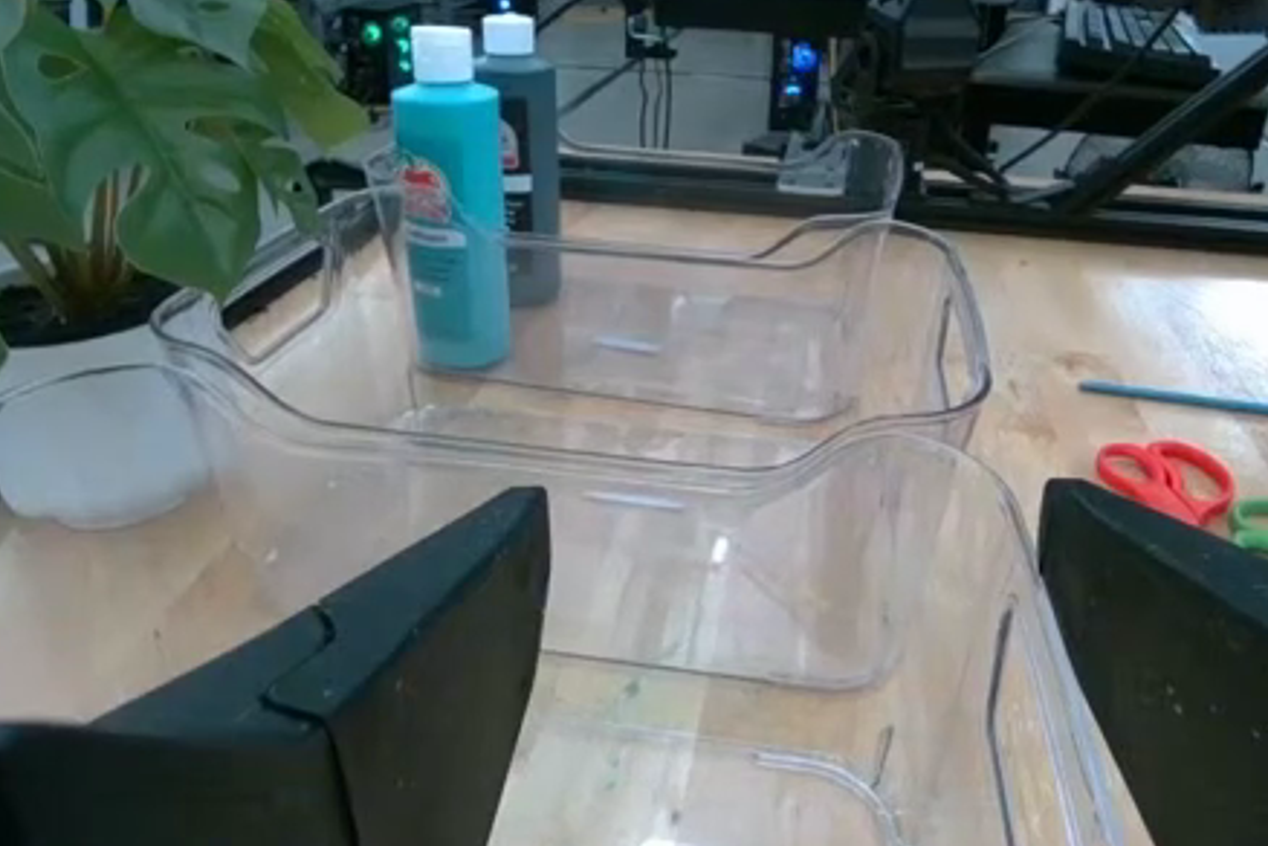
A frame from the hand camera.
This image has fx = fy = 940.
Operator: What's the light blue bottle at (x=447, y=108)'s width?
a) 12 millimetres b) 44 millimetres c) 23 millimetres
Robot: b
Operator: Next: the plant at (x=73, y=134) or the light blue bottle at (x=447, y=108), which is closer to the camera?
a) the plant b) the light blue bottle
Robot: a
Operator: Compute the real length of the light blue bottle at (x=447, y=108).
a) 353 millimetres b) 753 millimetres c) 165 millimetres
Robot: c
